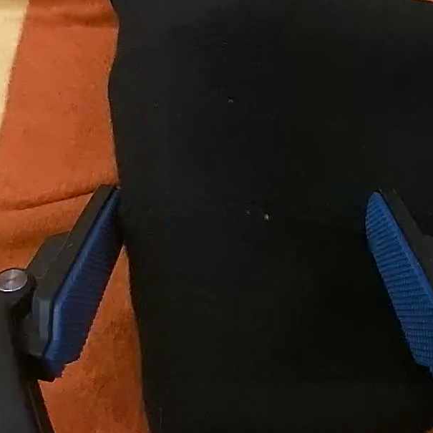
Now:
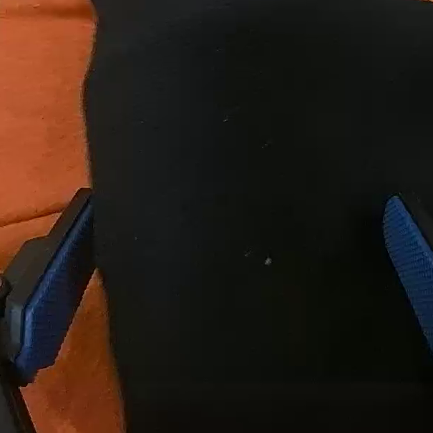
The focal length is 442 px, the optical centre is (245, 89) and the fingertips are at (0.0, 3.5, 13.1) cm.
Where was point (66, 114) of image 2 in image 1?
[92, 110]
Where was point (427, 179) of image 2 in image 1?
[424, 171]
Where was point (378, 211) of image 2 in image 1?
[363, 206]
